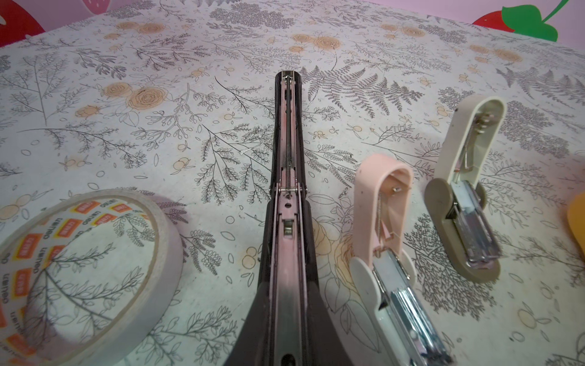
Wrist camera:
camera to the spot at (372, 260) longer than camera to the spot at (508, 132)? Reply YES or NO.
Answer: NO.
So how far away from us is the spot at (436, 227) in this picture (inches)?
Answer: 6 inches.
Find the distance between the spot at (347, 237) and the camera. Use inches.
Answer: 6 inches.
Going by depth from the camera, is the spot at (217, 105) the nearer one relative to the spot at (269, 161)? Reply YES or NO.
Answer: NO.
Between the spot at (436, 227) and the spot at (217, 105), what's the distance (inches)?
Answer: 9 inches.
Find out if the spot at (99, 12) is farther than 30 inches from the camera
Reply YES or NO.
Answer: NO.
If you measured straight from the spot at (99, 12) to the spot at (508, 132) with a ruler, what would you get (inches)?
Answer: 27 inches.
